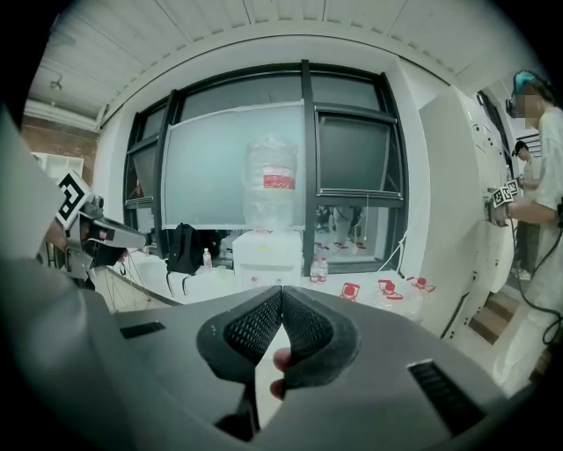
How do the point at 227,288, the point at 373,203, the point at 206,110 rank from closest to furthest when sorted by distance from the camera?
the point at 227,288 → the point at 373,203 → the point at 206,110

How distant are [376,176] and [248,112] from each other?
1.428m

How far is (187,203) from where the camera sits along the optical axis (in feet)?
4.161

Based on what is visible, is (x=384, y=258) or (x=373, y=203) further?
(x=384, y=258)

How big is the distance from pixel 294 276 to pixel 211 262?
3.213 ft

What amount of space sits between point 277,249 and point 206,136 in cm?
142.5

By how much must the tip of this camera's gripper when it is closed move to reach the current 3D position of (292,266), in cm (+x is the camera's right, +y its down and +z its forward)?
(4.9, 14.9, 44.8)

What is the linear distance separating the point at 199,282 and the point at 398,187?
1.991 metres

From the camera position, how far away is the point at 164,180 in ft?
4.129

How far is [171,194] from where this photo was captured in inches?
50.33

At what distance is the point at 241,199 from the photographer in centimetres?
121.0

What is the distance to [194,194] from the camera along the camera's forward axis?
49.08 inches

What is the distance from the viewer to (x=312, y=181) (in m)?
1.056

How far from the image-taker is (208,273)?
3.593 ft

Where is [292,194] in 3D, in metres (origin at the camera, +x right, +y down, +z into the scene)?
(0.045, -0.118, 0.614)

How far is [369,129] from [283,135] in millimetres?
866

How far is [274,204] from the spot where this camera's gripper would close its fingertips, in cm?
47.6

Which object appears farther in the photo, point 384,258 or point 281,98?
point 384,258

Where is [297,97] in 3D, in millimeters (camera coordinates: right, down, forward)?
(155, -1265, 1090)

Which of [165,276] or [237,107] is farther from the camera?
[237,107]

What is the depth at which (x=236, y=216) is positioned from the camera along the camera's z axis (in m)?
1.232

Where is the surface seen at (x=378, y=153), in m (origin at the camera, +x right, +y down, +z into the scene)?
(0.950, -0.652, 1.075)

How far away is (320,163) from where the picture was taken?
1087 mm

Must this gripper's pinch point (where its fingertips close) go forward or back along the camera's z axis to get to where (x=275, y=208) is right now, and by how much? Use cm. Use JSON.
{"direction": "forward", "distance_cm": 46.4}

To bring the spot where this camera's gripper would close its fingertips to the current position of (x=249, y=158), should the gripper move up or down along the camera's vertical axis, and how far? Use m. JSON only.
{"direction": "up", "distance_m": 0.335}

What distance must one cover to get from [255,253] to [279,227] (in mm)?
153

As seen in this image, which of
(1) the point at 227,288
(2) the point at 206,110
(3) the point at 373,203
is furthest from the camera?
(2) the point at 206,110
